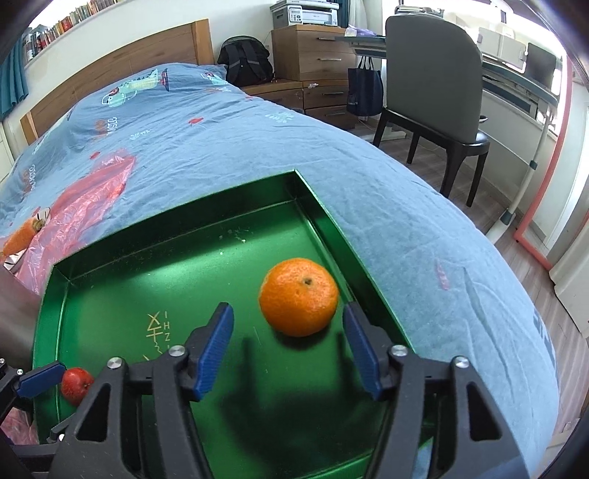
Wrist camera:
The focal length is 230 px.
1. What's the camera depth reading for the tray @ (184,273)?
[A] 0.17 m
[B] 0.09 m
[A]
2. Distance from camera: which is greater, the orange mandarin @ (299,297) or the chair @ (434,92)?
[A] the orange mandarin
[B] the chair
[B]
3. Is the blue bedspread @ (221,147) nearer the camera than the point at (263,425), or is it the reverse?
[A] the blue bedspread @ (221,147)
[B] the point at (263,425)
[B]
